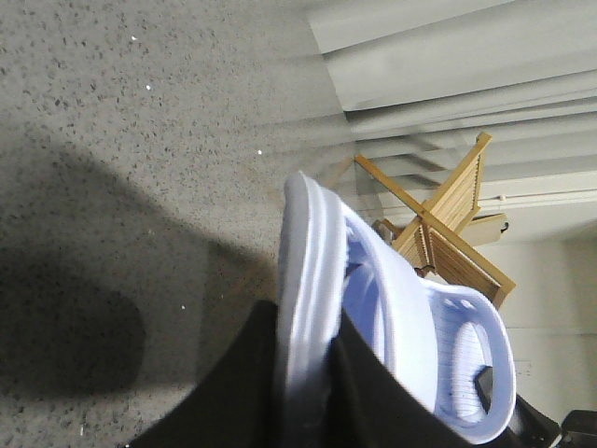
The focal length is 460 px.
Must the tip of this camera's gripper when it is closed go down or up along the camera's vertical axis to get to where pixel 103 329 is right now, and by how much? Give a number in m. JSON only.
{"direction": "down", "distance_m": 0.026}

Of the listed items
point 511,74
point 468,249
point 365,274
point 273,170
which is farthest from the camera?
point 468,249

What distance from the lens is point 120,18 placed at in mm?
256

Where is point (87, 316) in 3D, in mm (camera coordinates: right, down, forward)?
(-97, 51, 213)

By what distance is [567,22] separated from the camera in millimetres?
697

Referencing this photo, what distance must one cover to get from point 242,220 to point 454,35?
1.740 ft

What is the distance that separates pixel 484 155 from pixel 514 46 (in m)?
0.38

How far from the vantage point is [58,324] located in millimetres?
197

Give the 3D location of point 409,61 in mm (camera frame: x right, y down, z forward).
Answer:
(188, -244, 782)

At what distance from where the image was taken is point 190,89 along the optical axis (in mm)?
324

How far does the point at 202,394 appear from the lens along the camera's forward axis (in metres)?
0.07

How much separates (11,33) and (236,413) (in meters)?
0.19

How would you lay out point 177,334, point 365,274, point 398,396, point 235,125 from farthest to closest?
point 235,125, point 177,334, point 365,274, point 398,396

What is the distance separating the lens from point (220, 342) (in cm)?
33.7

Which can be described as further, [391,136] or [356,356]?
[391,136]

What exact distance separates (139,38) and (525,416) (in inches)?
15.34

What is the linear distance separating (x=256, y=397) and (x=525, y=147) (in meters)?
1.26

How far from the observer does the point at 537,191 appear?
4.706ft

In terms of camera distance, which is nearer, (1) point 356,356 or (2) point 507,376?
(1) point 356,356

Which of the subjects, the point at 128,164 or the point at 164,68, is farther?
the point at 164,68

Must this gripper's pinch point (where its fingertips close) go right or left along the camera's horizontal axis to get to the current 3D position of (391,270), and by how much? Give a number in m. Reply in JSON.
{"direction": "right", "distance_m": 0.027}

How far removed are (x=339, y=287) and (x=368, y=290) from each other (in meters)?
0.06

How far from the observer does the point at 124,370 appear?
0.23 metres

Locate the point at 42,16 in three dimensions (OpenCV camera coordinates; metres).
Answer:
(-0.112, -0.083, 0.203)

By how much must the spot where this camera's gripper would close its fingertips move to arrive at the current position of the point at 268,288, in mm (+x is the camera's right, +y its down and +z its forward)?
(-29, 46, 321)

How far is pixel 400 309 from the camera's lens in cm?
13.0

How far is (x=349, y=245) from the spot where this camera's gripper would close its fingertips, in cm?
3.7
